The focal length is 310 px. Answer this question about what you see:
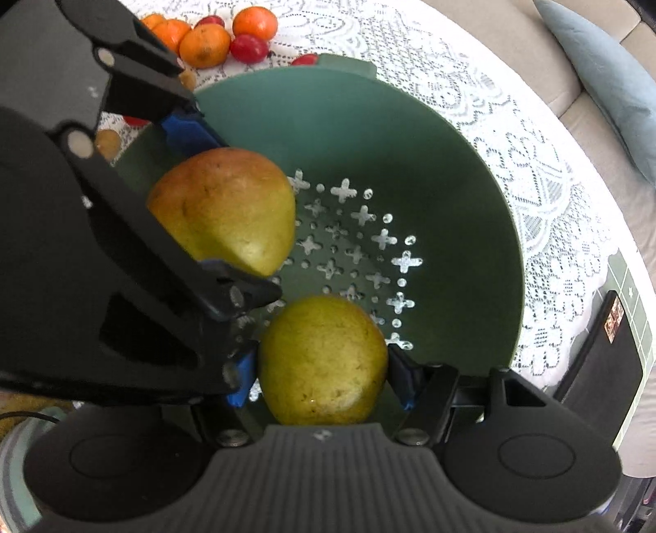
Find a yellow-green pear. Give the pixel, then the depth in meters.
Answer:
(323, 361), 0.109 meters

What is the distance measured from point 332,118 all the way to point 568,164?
0.303 metres

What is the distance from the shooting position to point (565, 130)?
0.274 metres

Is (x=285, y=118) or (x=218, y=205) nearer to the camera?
(x=218, y=205)

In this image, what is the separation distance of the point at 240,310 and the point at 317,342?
3.4 cm

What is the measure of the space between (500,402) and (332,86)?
0.510 ft

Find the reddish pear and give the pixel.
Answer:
[223, 209]

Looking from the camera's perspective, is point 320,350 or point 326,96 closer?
point 320,350

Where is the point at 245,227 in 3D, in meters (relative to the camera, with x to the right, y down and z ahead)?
(-0.028, -0.017, 0.105)

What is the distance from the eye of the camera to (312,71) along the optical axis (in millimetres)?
131

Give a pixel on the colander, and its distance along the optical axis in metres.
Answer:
[431, 135], 0.139 metres

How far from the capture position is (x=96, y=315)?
4.0cm

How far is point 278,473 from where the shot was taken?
0.147 ft

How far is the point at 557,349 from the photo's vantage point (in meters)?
0.206

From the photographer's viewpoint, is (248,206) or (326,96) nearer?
(248,206)

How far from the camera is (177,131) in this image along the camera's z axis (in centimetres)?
10.8

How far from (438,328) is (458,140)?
0.100 meters

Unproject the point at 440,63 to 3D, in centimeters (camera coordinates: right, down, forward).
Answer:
(12.7, -23.3, 25.9)

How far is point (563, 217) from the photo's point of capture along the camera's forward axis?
238 mm

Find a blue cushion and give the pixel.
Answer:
(606, 74)

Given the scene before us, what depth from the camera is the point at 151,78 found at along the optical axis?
7.7 cm
